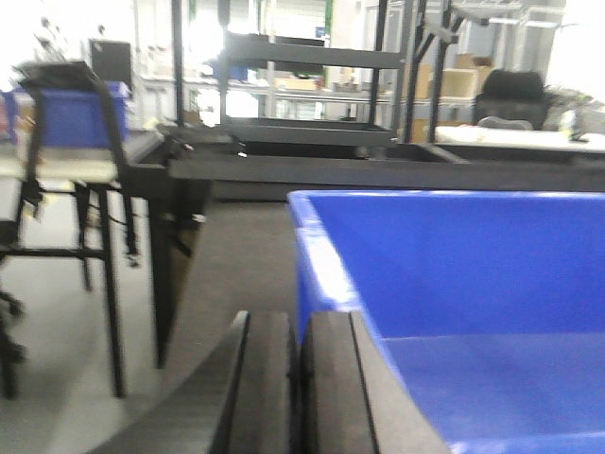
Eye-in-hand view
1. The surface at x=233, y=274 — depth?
69.4 centimetres
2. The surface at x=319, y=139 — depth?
189.8 centimetres
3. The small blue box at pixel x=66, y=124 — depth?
145.6 centimetres
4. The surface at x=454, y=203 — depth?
47.6 centimetres
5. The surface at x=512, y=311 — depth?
51.7 centimetres
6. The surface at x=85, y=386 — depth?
164.3 centimetres
